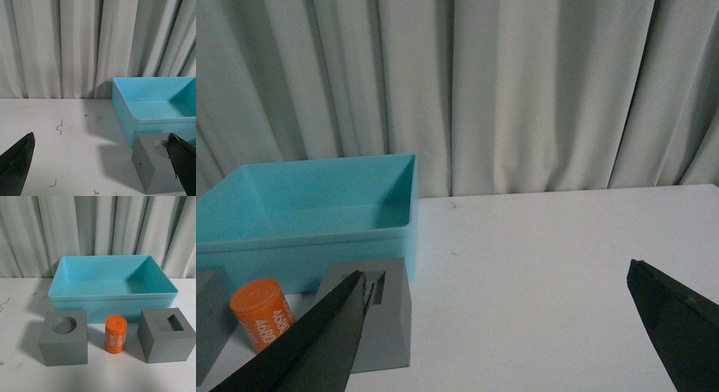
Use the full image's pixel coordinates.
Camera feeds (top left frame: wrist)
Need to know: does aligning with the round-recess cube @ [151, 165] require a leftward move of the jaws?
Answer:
no
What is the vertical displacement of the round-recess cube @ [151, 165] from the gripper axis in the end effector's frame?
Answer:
Go 18.1 cm down.
